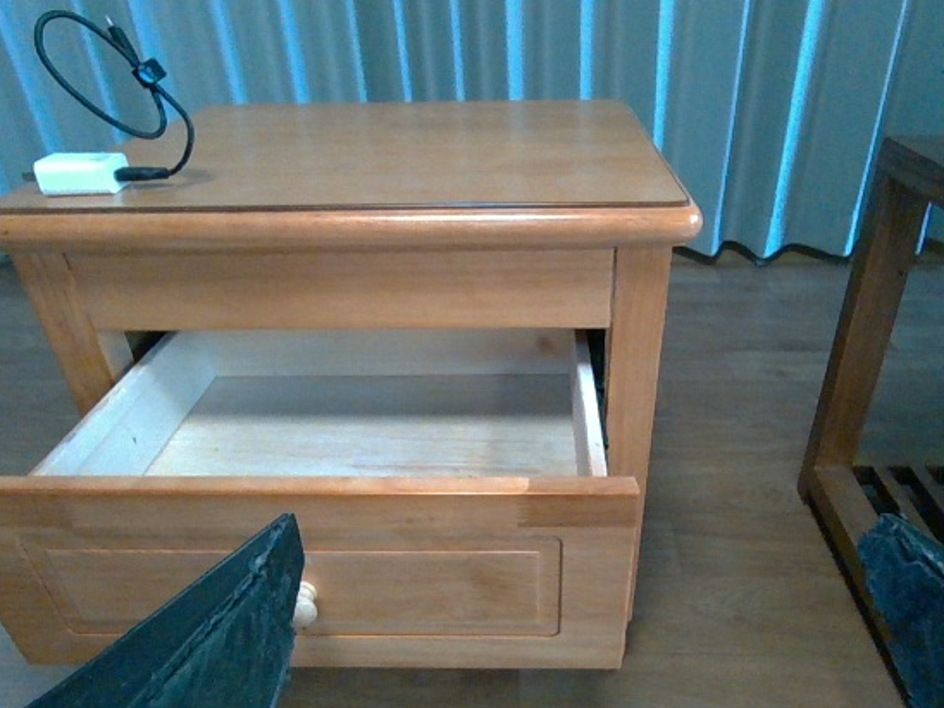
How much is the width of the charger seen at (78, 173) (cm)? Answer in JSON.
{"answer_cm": 3.1}
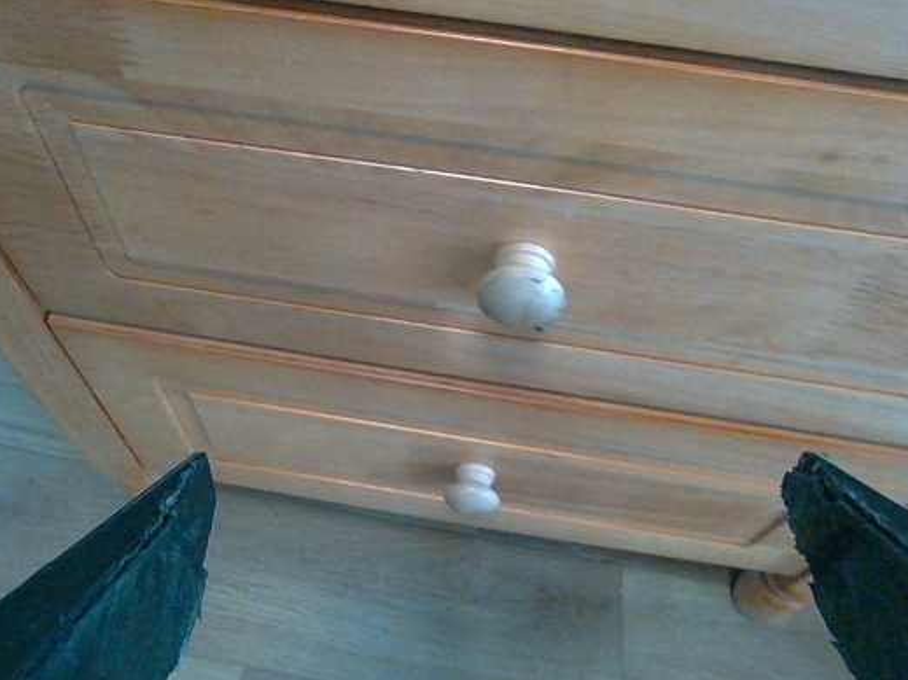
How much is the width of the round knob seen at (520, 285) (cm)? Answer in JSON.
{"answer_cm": 2.4}
